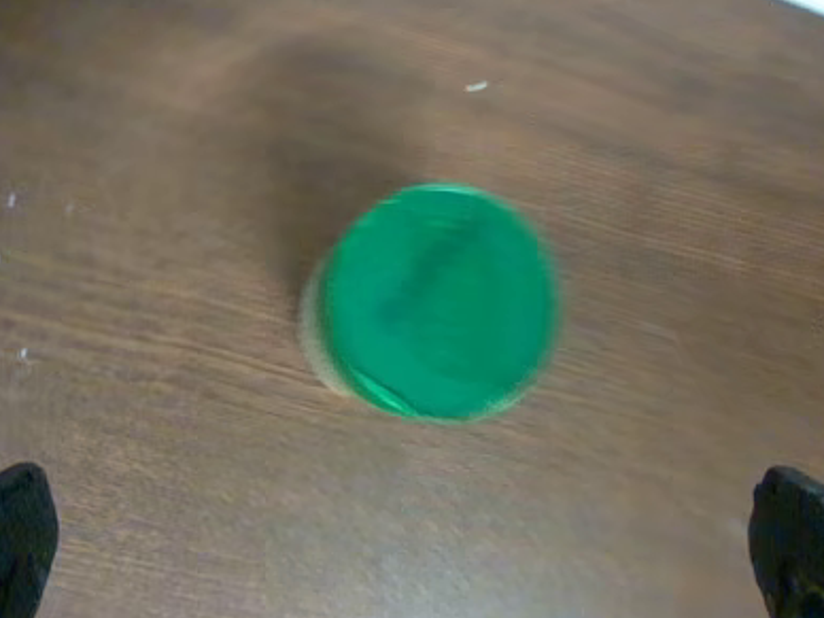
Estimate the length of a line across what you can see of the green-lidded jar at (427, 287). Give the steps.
True span ≈ 6.4 cm
Edge pixels: (427, 185), (427, 417)
Apparent span = 417 - 185 = 232 px
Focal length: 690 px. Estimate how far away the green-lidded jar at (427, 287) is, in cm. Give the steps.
Depth = focal length · true span / apparent span = 690 · 6.4 / 232 = 19.0 cm
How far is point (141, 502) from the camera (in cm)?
23.9
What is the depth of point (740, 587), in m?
0.286
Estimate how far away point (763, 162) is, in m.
0.325
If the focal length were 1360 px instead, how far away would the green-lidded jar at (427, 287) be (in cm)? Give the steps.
Depth = focal length · true span / apparent span = 1360 · 6.4 / 232 = 37.5 cm
